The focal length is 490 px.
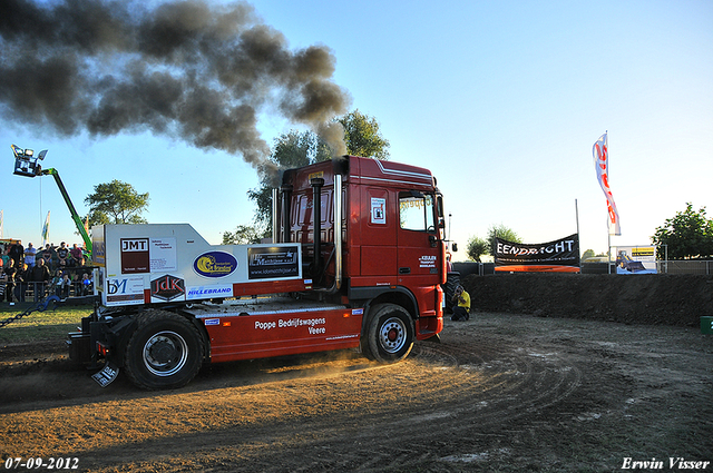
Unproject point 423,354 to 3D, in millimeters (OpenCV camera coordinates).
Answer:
(1400, 2452, 10227)

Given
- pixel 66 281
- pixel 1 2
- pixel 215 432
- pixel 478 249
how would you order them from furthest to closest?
pixel 478 249
pixel 66 281
pixel 1 2
pixel 215 432

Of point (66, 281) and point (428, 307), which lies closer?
point (428, 307)

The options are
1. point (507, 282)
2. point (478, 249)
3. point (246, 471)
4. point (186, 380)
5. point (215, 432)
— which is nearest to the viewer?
point (246, 471)

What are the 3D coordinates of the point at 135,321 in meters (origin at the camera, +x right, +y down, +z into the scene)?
(-3.22, 1.23, 7.18)

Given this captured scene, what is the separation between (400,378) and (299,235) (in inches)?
143

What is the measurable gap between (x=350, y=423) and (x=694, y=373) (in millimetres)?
6270

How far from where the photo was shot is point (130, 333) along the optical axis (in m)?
7.10

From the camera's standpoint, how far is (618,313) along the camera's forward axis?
16.0 meters

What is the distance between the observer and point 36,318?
15242 millimetres

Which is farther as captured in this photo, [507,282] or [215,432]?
[507,282]

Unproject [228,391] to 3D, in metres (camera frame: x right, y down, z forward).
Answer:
(-1.90, 2.31, 7.34)

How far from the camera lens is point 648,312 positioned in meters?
15.4

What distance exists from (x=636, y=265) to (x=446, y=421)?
1779cm

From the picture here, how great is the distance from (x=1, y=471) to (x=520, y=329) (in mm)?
12301

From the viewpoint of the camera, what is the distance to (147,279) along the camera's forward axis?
7.46 metres

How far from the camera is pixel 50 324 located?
1378 cm

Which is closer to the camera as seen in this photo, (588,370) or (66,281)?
(588,370)

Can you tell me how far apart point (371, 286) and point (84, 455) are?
5.44 metres

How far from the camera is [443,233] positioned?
1016cm

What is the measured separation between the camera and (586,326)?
14.6 metres

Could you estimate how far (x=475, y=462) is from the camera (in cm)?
456

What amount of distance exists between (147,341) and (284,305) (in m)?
2.51
